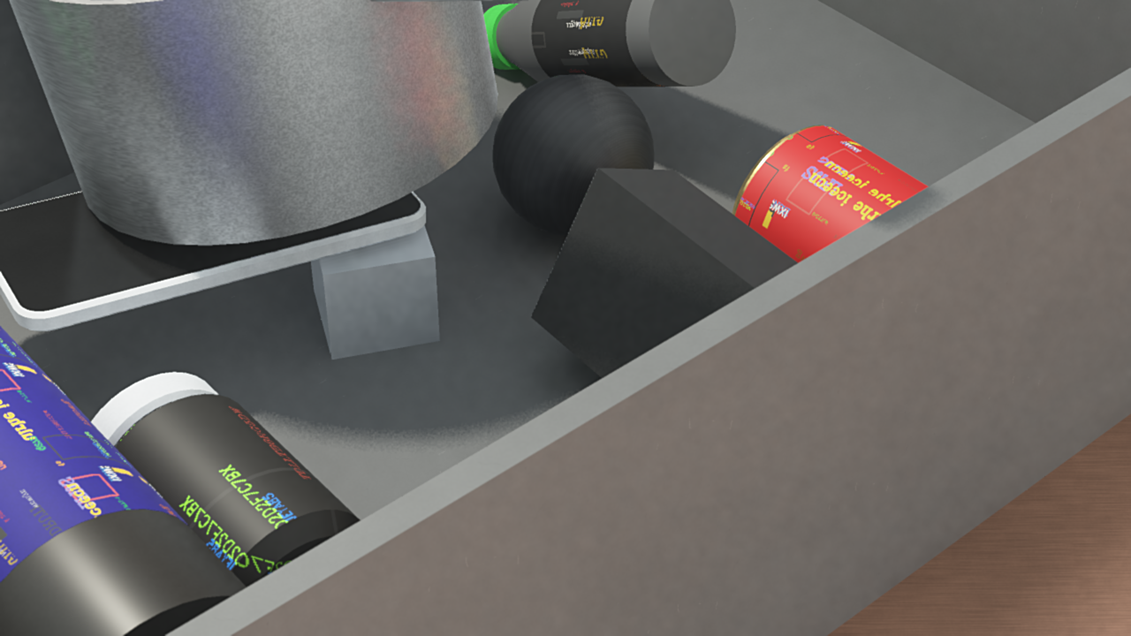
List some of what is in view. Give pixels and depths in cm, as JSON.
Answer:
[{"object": "bottle", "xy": [614, 40], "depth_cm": 79.2}]

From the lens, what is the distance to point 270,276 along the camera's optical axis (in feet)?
2.584

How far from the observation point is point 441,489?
0.468 meters

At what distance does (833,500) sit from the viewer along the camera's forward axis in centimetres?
60.1

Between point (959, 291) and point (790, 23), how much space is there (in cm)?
37.2

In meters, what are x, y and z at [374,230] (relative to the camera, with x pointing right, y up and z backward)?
(-0.072, 0.033, -0.726)

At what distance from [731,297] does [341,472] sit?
0.157 metres

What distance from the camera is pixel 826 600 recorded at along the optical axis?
25.05 inches

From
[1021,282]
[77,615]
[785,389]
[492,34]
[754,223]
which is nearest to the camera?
[77,615]

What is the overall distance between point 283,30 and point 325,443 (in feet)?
0.525

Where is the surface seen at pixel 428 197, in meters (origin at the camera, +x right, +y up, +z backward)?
(-0.059, 0.052, -0.828)

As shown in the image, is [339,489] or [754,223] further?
[754,223]

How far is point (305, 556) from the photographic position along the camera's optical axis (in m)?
0.451

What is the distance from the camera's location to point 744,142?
33.77 inches

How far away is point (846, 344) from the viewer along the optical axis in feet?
1.821

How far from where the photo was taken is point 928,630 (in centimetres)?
65.3

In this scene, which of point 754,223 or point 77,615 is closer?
point 77,615

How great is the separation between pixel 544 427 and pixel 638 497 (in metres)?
0.050
